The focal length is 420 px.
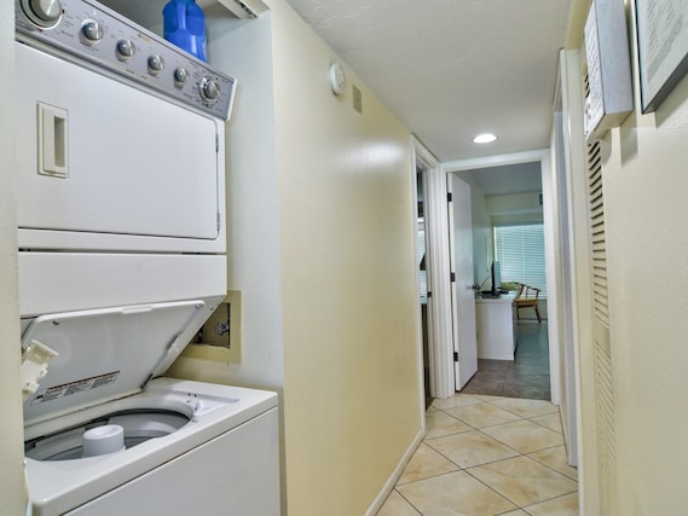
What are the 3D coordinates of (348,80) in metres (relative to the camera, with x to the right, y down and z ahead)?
(0.02, -0.82, 1.92)

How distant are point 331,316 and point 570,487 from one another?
1673mm

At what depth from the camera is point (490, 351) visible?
491 centimetres

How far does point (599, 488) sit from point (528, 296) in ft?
21.4

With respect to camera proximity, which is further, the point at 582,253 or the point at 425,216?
the point at 425,216

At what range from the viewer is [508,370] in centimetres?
445

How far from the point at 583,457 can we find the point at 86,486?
5.95 feet

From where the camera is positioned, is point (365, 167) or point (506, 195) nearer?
point (365, 167)

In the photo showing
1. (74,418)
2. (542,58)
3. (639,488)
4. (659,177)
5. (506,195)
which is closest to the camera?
(659,177)

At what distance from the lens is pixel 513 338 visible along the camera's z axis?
16.0ft

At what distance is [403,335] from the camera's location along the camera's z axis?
8.47 ft

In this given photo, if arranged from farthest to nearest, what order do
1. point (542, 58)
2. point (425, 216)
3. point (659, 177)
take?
point (425, 216) → point (542, 58) → point (659, 177)

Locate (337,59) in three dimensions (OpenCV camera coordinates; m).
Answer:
(-0.03, -0.86, 1.81)

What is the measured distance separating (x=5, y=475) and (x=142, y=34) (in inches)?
39.1

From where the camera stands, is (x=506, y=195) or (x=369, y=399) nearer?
(x=369, y=399)

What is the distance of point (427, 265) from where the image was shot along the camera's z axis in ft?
12.0

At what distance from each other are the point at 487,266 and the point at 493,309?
2.86m

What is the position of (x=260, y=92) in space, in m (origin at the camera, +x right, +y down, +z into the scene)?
(-0.28, -0.55, 1.38)

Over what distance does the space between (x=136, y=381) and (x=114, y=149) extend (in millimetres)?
732

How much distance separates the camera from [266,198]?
1381 millimetres

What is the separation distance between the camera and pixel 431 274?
3.66 meters

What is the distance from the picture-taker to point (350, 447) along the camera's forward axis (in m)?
1.78

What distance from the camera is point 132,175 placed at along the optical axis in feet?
3.46
